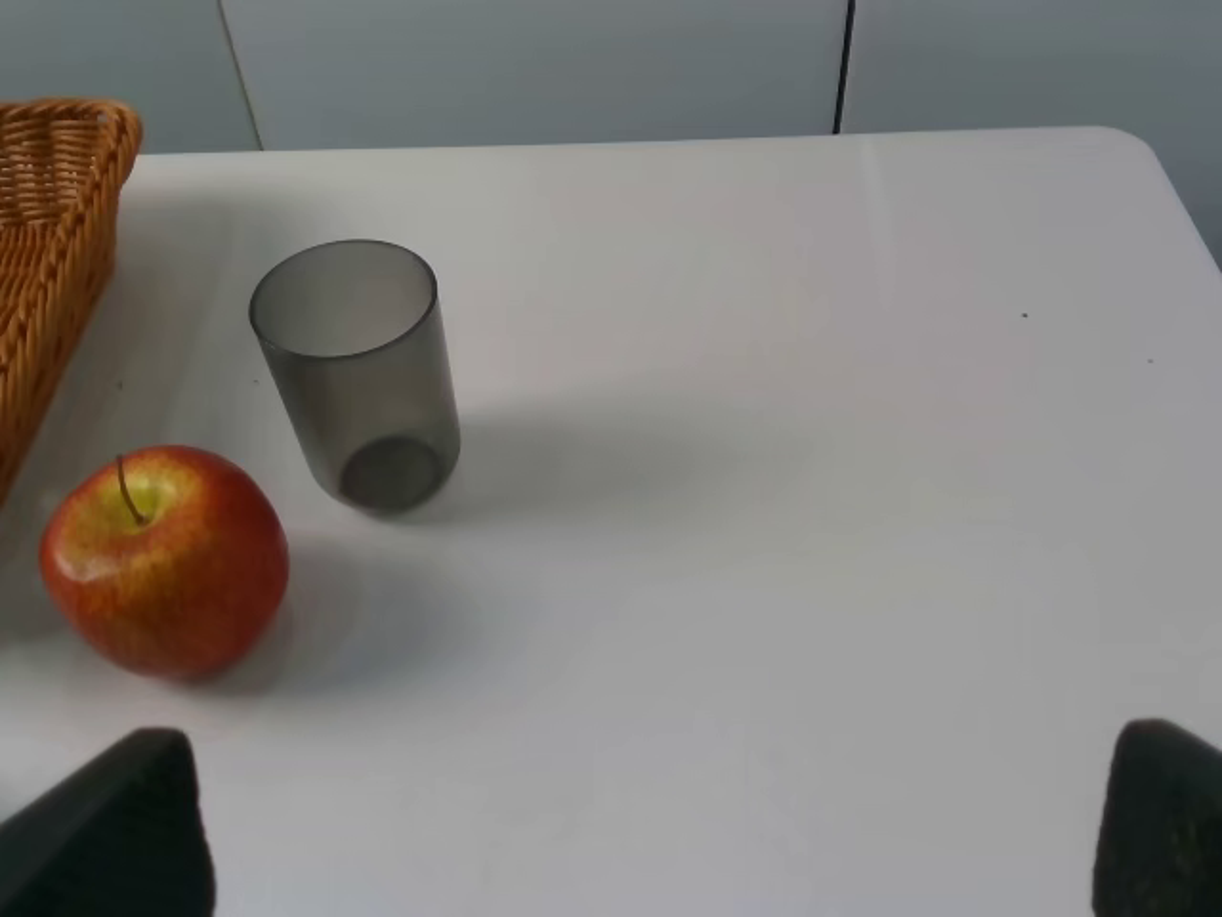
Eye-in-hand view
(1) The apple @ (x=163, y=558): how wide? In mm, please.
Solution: About 82 millimetres
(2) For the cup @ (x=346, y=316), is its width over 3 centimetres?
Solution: Yep
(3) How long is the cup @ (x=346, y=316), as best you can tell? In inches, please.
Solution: About 4.3 inches
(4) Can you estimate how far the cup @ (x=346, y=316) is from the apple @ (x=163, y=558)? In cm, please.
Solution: About 13.5 centimetres
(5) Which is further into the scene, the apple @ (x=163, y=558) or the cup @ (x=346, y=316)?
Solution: The cup
